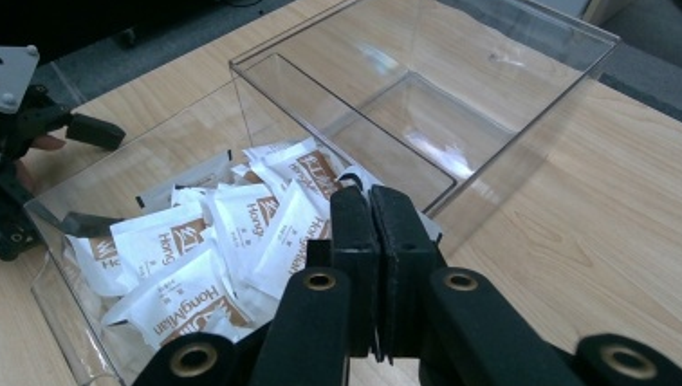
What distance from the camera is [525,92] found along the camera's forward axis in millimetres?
316

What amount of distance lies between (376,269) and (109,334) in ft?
0.504

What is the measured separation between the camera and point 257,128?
0.273 meters

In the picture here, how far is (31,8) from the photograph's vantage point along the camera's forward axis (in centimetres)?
99.6

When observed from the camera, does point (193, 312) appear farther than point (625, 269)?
No

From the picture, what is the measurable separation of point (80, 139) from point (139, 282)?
0.185m

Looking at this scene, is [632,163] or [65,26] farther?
[65,26]

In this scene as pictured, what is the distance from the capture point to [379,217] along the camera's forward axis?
9.4cm

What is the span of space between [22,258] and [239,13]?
4.439 feet

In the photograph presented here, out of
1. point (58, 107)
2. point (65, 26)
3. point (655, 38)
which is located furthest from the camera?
point (655, 38)

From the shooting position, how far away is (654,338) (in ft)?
0.814

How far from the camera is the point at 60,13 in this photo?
1049 mm

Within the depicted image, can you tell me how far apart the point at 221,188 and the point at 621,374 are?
21.4 centimetres

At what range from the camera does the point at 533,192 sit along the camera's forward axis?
311mm

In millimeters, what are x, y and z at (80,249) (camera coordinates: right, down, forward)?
(-143, 31, 211)

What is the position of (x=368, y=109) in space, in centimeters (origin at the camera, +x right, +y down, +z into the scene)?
(2.6, -7.8, 36.4)

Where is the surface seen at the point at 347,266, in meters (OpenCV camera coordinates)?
(0.001, 0.015, 0.078)

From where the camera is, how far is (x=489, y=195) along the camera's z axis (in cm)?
24.6

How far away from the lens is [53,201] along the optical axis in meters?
0.200

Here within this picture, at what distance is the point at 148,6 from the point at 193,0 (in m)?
0.174

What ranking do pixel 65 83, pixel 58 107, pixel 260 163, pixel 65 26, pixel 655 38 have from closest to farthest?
pixel 260 163 < pixel 58 107 < pixel 65 26 < pixel 65 83 < pixel 655 38

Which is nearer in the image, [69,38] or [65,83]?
[69,38]

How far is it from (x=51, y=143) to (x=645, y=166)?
1.590ft
